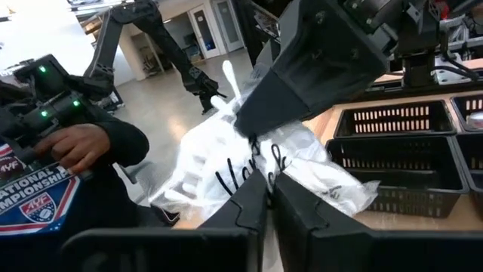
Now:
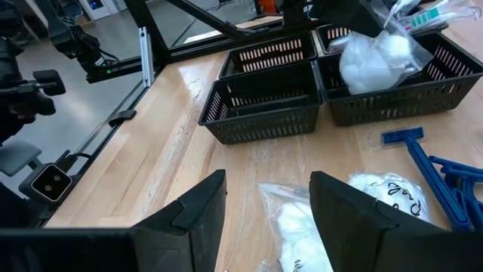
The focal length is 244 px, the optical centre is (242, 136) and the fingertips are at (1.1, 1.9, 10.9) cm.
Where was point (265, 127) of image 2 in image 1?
[384, 200]
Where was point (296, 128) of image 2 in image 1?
[423, 209]
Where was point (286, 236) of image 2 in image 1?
out of view
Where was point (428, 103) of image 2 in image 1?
out of view
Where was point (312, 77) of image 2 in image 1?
[448, 154]
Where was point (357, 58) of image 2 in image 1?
out of view
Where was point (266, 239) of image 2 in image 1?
out of view
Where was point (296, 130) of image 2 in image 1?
[423, 211]
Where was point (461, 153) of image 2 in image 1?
out of view
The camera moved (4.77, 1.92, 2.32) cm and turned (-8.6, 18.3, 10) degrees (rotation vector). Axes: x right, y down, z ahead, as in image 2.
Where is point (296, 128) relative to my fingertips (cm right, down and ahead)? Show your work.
Same point in image 1: (423, 209)
Lens distortion: small, but the shift is too small to rely on once the turn is undone
Depth by eye ≈ 30.6 cm
Right of the camera = (x − centre x) × depth / focal length = (296 − 242) × 30.6 / 244 = 6.8 cm
Down from the camera = (y − centre y) × depth / focal length = (128 − 136) × 30.6 / 244 = -1.0 cm
From the fingertips = (right, down, depth) − fingertips = (6.8, -1.0, 30.6) − (1.1, 1.9, 10.9) = (5.7, -2.9, 19.7) cm
Between the fingers? no
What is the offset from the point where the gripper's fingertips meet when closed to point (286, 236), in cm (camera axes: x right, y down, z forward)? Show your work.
Same point in image 1: out of view, so can't triangulate
Depth by eye ≈ 18.8 cm
Right of the camera = (x − centre x) × depth / focal length = (286 − 242) × 18.8 / 244 = 3.4 cm
Down from the camera = (y − centre y) × depth / focal length = (236 − 136) × 18.8 / 244 = 7.7 cm
From the fingertips = (right, down, depth) − fingertips = (3.4, 7.7, 18.8) − (1.1, 1.9, 10.9) = (2.3, 5.8, 7.9) cm
Between the fingers? no
